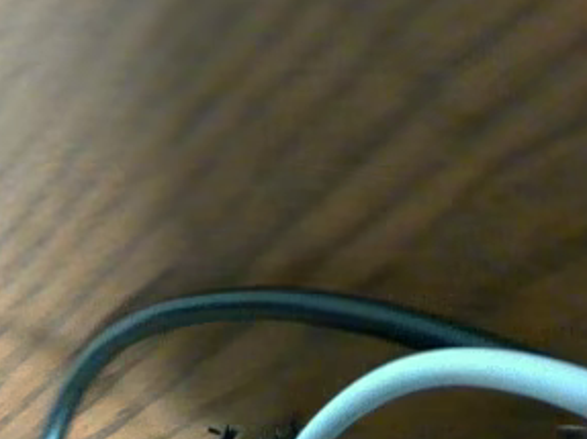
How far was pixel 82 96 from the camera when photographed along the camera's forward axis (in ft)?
0.34

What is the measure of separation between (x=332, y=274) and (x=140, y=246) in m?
0.03

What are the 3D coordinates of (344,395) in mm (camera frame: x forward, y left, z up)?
(87, -7, -23)

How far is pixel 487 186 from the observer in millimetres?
78

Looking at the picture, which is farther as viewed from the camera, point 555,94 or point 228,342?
point 228,342

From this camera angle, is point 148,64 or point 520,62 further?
point 148,64

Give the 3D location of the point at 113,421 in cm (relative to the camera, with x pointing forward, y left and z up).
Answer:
(11.4, 3.2, -3.6)

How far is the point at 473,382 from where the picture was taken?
0.260 ft

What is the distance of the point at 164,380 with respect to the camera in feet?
0.35

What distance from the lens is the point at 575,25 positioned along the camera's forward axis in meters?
0.07

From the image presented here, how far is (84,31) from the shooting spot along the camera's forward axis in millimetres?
100

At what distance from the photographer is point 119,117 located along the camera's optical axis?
100 millimetres

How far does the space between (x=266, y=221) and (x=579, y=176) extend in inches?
1.55

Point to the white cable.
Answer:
(526, 376)

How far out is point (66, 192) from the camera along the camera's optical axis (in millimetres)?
108

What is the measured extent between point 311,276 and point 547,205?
3.1 centimetres

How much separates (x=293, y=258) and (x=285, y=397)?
0.070 feet

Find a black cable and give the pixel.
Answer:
(219, 303)
